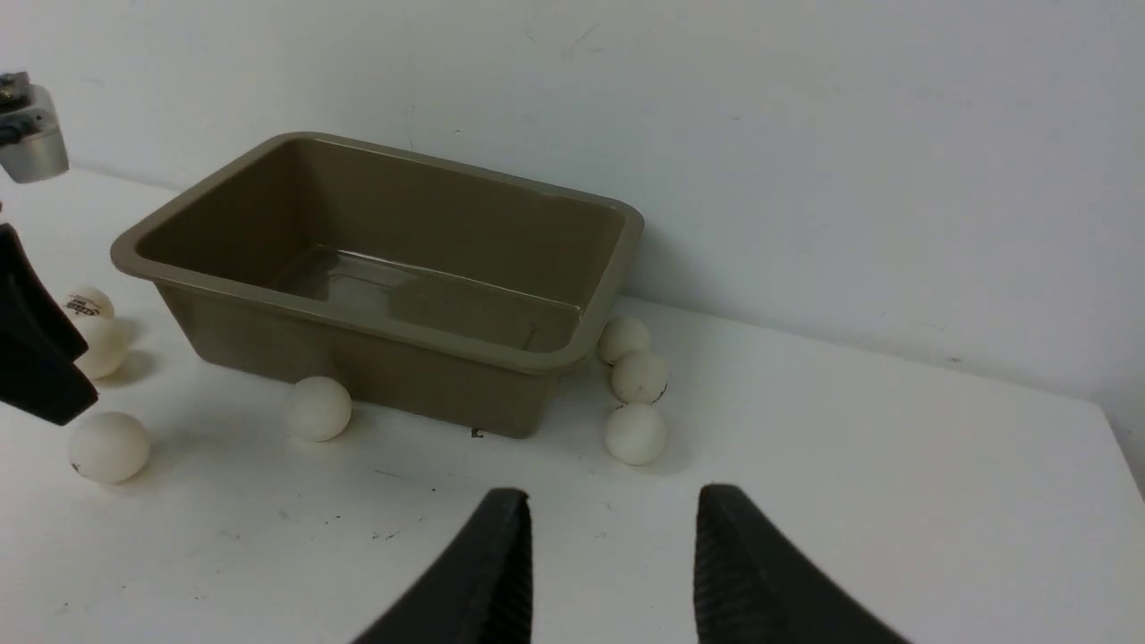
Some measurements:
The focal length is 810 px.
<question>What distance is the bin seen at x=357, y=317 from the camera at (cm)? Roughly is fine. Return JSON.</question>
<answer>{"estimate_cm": 48}</answer>
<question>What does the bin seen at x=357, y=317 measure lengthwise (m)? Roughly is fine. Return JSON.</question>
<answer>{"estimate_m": 0.32}</answer>
